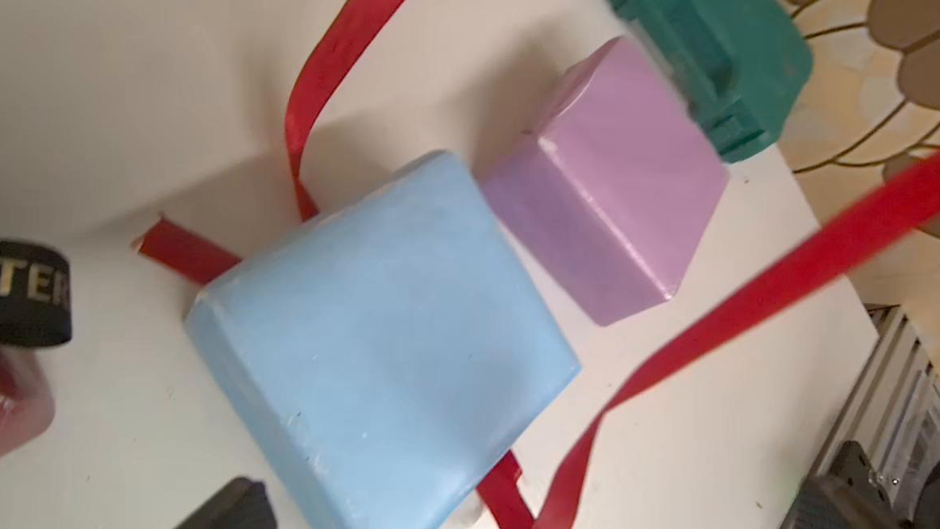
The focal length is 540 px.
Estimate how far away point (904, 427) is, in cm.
56.7
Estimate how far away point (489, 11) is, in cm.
43.0
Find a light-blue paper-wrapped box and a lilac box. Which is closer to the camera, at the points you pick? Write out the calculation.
Light-blue paper-wrapped box: at (384, 346), depth ≈ 23.2 cm
Lilac box: at (605, 191), depth ≈ 32.9 cm
Depths: 23.2 < 32.9
Answer: light-blue paper-wrapped box
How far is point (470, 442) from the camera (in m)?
0.240
